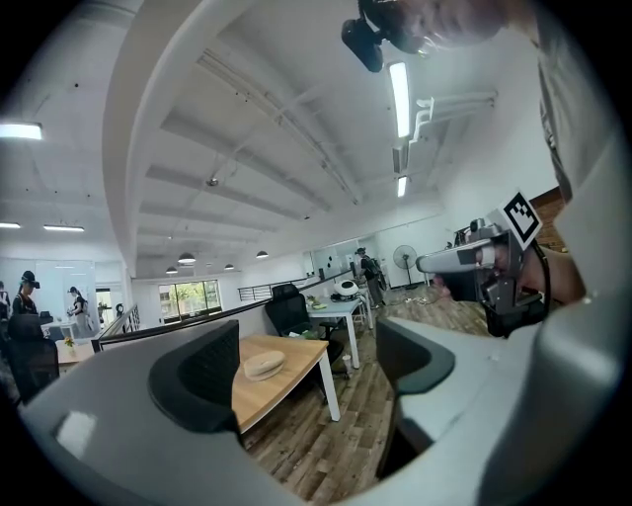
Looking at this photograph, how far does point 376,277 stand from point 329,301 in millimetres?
2196

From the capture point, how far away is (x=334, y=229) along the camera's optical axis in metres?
6.072

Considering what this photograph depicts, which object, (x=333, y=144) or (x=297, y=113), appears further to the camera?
(x=333, y=144)

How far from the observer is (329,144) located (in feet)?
8.224

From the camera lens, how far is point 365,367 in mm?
1463

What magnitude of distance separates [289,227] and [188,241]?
187.75 inches

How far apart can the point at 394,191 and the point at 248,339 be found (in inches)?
238.81

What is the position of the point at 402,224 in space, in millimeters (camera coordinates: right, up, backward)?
(3231, 951, -4885)

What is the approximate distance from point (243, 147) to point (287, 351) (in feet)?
10.849

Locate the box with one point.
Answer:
(264, 364)

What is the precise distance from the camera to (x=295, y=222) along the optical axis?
22.388 feet

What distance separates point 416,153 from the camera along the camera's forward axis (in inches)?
107.53

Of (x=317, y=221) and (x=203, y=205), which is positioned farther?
(x=317, y=221)

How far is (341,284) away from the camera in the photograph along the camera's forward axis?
86.36 inches

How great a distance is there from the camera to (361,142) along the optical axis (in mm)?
2621

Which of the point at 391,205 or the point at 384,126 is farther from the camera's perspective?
the point at 391,205

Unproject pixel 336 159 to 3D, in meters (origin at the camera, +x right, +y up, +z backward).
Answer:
(0.498, 1.977, -2.903)

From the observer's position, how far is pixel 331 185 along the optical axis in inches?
175.22
